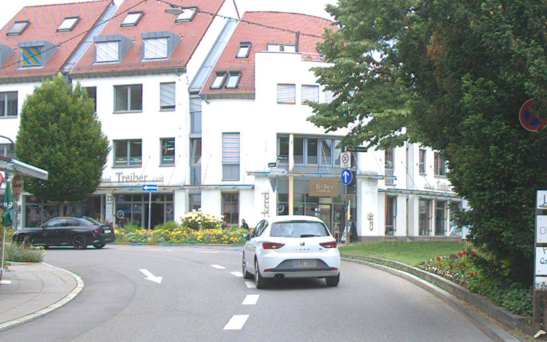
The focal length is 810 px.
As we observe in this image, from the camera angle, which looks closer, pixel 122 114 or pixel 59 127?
pixel 59 127

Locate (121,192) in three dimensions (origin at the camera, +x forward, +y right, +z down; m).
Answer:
(51.21, -9.34, 1.25)

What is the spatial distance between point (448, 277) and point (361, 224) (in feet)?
113

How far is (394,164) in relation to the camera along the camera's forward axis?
52.0 metres

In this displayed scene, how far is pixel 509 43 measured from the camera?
29.6 feet

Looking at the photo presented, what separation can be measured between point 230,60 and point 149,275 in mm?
31359

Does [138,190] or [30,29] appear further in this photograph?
[30,29]

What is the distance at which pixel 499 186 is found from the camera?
10252mm

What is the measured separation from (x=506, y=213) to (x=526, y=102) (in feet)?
4.69

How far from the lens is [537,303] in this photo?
9258 mm

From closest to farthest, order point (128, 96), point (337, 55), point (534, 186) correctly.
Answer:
point (534, 186)
point (337, 55)
point (128, 96)

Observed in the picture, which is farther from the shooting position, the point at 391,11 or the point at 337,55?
the point at 337,55

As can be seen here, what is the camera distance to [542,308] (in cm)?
891

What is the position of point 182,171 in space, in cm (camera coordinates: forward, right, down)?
(4983, -546, 4)

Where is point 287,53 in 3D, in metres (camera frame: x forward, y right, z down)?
(48.71, 0.89, -6.62)

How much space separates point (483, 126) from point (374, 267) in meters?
12.5

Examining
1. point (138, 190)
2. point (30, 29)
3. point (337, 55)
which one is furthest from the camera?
point (30, 29)

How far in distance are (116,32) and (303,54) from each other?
564 inches

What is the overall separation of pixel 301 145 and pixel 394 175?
6586mm

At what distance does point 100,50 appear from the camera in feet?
174

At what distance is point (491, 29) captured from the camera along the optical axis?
9235 mm

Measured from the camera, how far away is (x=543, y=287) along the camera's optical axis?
29.3 feet

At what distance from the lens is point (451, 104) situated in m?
11.0
